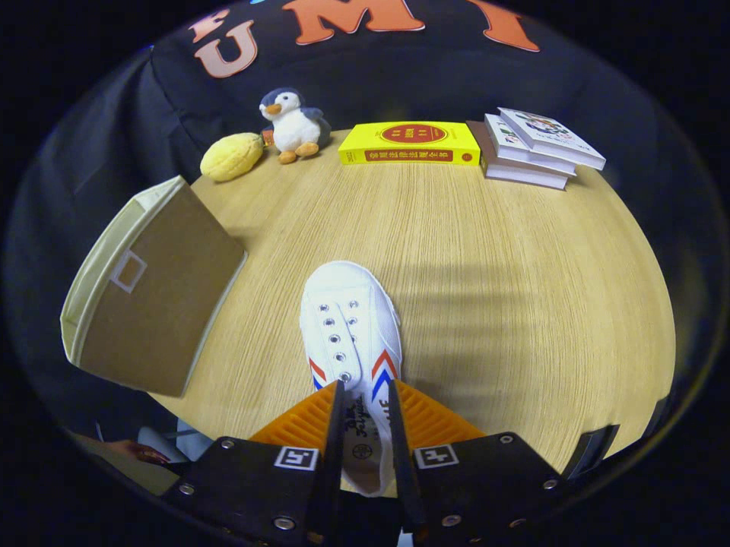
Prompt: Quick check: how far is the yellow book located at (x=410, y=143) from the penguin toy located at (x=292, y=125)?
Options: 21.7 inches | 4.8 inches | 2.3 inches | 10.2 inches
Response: 10.2 inches

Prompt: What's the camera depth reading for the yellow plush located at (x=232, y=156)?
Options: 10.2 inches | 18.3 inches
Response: 18.3 inches

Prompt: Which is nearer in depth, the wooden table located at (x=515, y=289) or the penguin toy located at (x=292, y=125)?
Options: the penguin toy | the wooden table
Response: the wooden table

